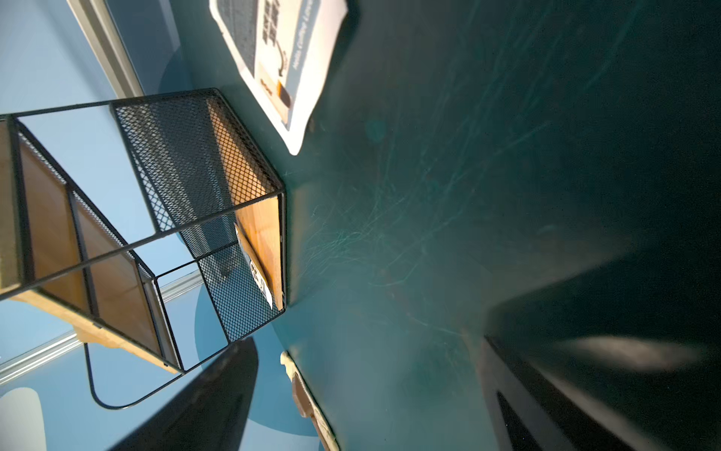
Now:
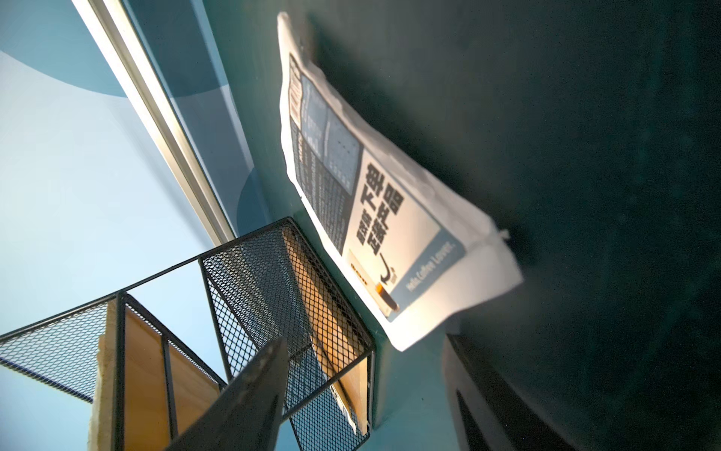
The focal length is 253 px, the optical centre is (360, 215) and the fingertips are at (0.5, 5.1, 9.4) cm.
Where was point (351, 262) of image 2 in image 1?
[260, 78]
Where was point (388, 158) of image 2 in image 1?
out of view
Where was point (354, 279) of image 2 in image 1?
[264, 98]
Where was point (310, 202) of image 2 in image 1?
[229, 29]
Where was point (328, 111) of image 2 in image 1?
out of view
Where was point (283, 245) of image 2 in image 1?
[210, 128]
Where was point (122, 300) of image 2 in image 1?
[14, 126]
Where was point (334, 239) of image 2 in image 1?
[248, 60]
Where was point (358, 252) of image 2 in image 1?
[264, 58]
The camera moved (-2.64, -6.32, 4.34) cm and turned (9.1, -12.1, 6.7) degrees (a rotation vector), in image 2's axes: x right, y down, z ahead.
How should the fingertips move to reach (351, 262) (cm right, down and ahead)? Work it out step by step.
Match in image 1: (260, 78)
Lens distortion: small, but non-square pixels can throw off triangulation
Estimated depth ≈ 13.3 cm
Right of the camera ≈ -0.5 cm
Down from the camera ≈ 2.3 cm
From the fingertips = (right, down, depth) - fingertips = (-0.5, 2.3, 13.3) - (0.5, 5.1, 9.4) = (-1.0, -2.8, 3.9) cm
Between the fingers? no
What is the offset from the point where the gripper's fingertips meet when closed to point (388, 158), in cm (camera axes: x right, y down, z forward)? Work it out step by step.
Match in image 1: out of view, so can't triangulate
Estimated depth ≈ 8.0 cm
Right of the camera = (x - centre x) * depth / focal length = (388 - 360) * 8.0 / 253 = 0.9 cm
Down from the camera = (y - centre y) * depth / focal length = (158 - 215) * 8.0 / 253 = -1.8 cm
From the fingertips = (right, down, depth) - fingertips = (0.9, -1.8, 8.0) - (0.5, 5.1, 9.4) = (0.4, -6.9, -1.4) cm
Between the fingers? no
